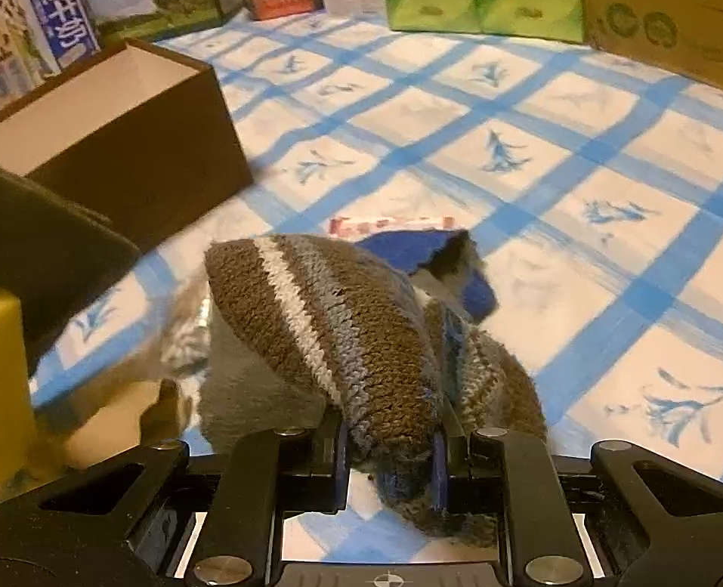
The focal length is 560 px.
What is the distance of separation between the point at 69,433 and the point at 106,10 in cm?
91.7

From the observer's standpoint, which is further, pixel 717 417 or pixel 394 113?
pixel 394 113

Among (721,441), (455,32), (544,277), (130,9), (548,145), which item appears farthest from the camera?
(130,9)

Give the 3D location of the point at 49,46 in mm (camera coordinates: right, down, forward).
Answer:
(-597, -457, 874)

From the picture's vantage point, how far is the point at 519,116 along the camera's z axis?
0.48 metres

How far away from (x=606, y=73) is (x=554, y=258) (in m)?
0.27

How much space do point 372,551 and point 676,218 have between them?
29.8cm

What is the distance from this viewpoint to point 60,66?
907mm

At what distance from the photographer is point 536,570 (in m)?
0.06

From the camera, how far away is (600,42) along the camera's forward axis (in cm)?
55.3

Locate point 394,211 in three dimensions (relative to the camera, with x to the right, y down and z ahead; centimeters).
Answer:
(2.5, -6.3, 42.7)

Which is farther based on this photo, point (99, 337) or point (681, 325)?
point (99, 337)

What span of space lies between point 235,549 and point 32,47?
110.6cm

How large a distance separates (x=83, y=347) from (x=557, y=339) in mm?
340

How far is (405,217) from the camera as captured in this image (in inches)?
16.43

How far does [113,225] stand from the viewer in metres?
0.43

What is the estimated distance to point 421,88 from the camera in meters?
0.56

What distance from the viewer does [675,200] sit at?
36.6 cm

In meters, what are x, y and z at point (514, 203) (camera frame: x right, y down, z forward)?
(0.113, -0.066, 0.404)

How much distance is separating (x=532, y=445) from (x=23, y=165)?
0.66 metres

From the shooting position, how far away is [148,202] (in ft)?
1.45

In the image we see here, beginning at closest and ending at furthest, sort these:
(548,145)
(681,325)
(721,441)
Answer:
(721,441)
(681,325)
(548,145)

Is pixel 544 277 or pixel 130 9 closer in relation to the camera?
pixel 544 277
